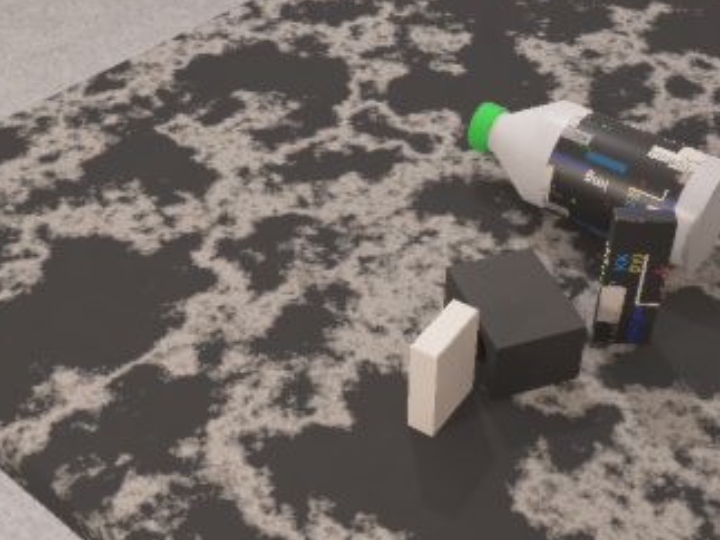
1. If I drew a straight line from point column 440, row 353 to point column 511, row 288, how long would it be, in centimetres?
approx. 8.0 cm
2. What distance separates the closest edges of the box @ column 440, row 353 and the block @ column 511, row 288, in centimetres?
approx. 0.6 cm
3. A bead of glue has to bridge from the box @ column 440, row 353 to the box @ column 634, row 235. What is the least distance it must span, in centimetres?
approx. 7.6 cm
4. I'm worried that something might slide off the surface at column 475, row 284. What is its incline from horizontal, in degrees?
approx. 1°
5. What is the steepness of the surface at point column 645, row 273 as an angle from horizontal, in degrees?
approx. 90°
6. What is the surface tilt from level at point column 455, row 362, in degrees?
approx. 90°
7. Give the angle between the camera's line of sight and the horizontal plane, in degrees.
approx. 40°
